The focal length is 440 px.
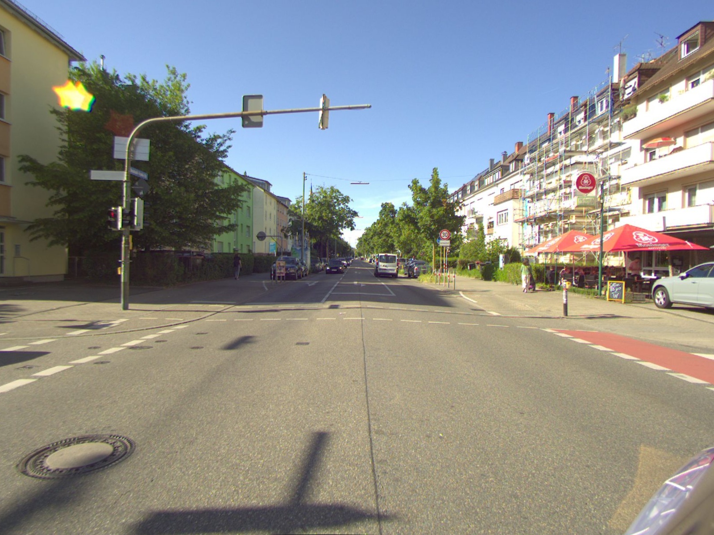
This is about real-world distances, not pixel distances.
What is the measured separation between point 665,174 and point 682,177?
3.31 ft

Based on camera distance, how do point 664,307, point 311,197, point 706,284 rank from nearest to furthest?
point 706,284 < point 664,307 < point 311,197

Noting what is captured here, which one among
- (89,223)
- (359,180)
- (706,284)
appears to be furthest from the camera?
(359,180)

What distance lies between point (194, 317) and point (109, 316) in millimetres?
2124

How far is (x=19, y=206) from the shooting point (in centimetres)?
1959

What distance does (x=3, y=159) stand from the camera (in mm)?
19003

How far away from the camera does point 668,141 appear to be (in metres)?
25.2

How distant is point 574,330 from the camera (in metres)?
10.4

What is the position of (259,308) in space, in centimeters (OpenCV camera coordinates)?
(-294, 120, 1317)

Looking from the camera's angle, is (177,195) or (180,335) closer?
(180,335)

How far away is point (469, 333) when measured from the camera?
9.06 m

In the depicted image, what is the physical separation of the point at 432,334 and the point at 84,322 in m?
8.05

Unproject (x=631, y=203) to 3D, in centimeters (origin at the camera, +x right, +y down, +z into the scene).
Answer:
(1715, -387, 2915)

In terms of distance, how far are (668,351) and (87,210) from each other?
1927cm

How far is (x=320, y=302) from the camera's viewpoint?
14684mm

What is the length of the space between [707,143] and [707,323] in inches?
534

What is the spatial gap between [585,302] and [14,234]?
2423 centimetres

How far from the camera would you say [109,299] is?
14581mm

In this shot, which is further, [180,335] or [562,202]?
[562,202]

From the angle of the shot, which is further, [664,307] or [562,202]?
[562,202]

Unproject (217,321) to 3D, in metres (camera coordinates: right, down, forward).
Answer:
(-3.42, 1.27, 10.60)

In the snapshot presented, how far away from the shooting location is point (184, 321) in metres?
10.7

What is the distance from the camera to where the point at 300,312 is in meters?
12.0
